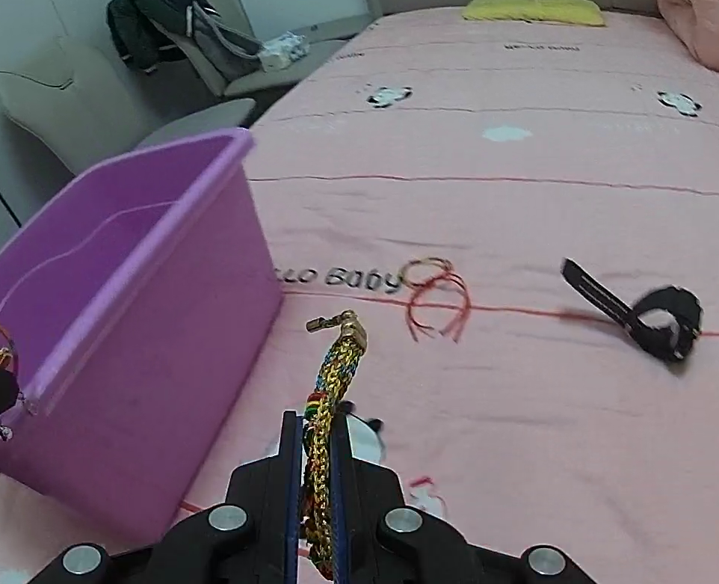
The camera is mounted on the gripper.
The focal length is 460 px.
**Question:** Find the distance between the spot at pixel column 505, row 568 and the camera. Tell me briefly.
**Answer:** The distance between the lens and the spot at pixel column 505, row 568 is 2.7 inches.

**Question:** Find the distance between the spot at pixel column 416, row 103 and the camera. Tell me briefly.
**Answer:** The distance between the lens and the spot at pixel column 416, row 103 is 32.2 inches.

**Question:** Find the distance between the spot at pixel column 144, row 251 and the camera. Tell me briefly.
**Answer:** The distance between the lens and the spot at pixel column 144, row 251 is 10.2 inches.

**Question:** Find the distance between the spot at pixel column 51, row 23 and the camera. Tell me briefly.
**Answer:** The distance between the lens and the spot at pixel column 51, row 23 is 40.2 inches.

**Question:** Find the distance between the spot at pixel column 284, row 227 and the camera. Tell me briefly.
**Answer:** The distance between the lens and the spot at pixel column 284, row 227 is 23.1 inches.

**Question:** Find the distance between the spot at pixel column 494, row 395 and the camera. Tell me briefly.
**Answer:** The distance between the lens and the spot at pixel column 494, row 395 is 13.5 inches.

